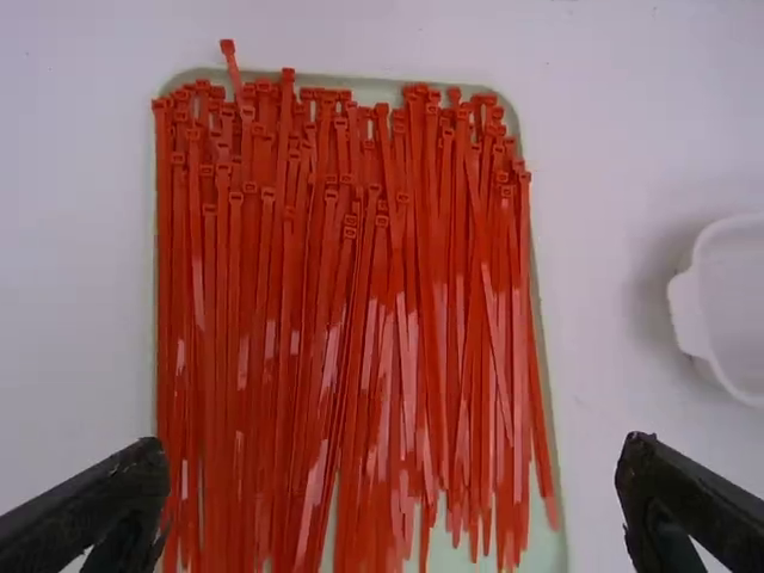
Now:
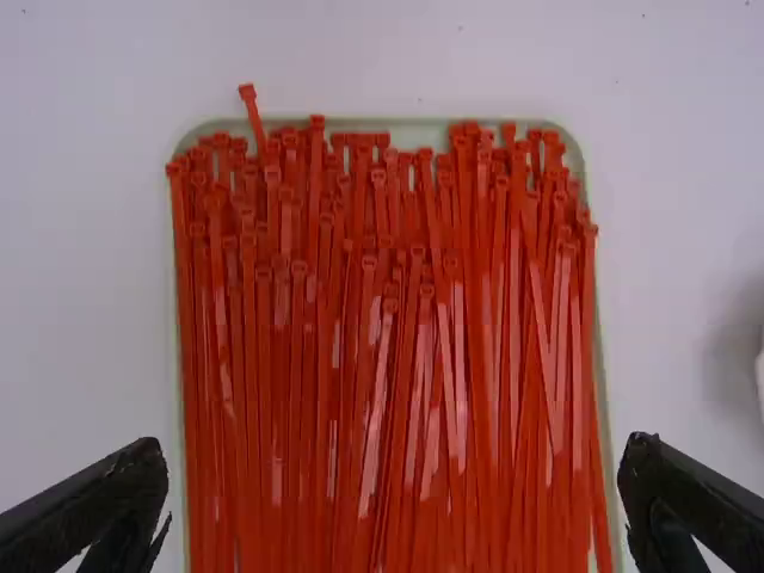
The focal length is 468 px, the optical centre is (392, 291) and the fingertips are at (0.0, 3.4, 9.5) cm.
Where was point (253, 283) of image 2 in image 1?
[227, 205]
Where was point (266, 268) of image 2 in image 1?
[239, 193]
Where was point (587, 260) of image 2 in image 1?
[523, 200]
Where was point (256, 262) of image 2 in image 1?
[229, 187]
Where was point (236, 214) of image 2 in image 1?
[214, 146]
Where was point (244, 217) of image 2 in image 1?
[220, 149]
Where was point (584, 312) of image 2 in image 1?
[521, 245]
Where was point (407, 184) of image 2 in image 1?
[366, 133]
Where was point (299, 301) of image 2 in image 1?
[267, 222]
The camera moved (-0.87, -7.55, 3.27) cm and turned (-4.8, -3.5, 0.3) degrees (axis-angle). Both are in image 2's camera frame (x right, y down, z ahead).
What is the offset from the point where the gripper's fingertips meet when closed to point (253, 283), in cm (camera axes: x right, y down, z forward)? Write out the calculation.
In image 1: (227, 205)
Lens distortion: small
Without the rotation = (227, 205) rotated by (4.8, 3.5, -0.3) degrees = (255, 167)
Parallax in y = 167 - 283 = -116 px
Pixels from centre = 167 - 291 = -124 px
Depth = (focal length * move down - pixels from centre * move ahead) / parallax = (468 * (-7.55) - (-124) * 3.27) / (-116) = (-3533.4 - (-405.48)) / (-116) = -3127.92 / (-116) = 27.0 cm
Right of the camera = (x - centre x) * depth / focal length = (253 - 392) * 27.0 / 468 = -8.0 cm
Down from the camera = (y - centre y) * depth / focal length = (283 - 291) * 27.0 / 468 = -0.5 cm
Offset = (right, down, depth) - fingertips = (-8.0, -0.5, 27.0) - (0.0, 3.4, 9.5) = (-8.0, -3.9, 17.5) cm
Between the fingers? no
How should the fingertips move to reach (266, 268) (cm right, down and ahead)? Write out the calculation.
In image 1: (239, 193)
Lens distortion: small
Without the rotation = (239, 193) rotated by (4.8, 3.5, -0.3) degrees = (267, 154)
Parallax in y = 154 - 268 = -114 px
Pixels from centre = 154 - 291 = -137 px
Depth = (focal length * move down - pixels from centre * move ahead) / parallax = (468 * (-7.55) - (-137) * 3.27) / (-114) = (-3533.4 - (-447.99)) / (-114) = -3085.41 / (-114) = 27.1 cm
Right of the camera = (x - centre x) * depth / focal length = (266 - 392) * 27.1 / 468 = -7.3 cm
Down from the camera = (y - centre y) * depth / focal length = (268 - 291) * 27.1 / 468 = -1.3 cm
Offset = (right, down, depth) - fingertips = (-7.3, -1.3, 27.1) - (0.0, 3.4, 9.5) = (-7.3, -4.7, 17.6) cm
Between the fingers? no
